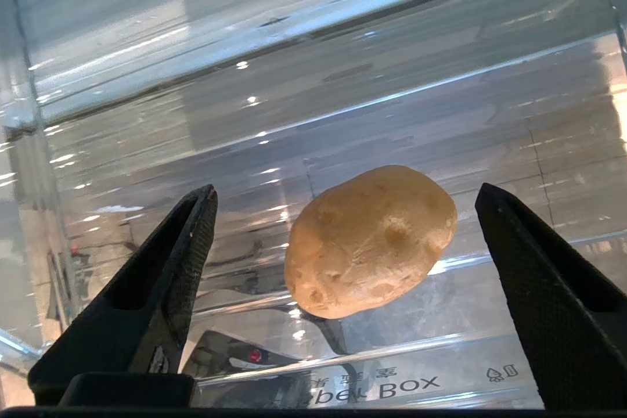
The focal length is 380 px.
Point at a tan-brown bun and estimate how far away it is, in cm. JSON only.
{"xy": [373, 230], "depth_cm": 15.1}
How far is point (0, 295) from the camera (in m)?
0.235
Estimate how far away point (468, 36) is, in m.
0.205
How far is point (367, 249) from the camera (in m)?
0.151
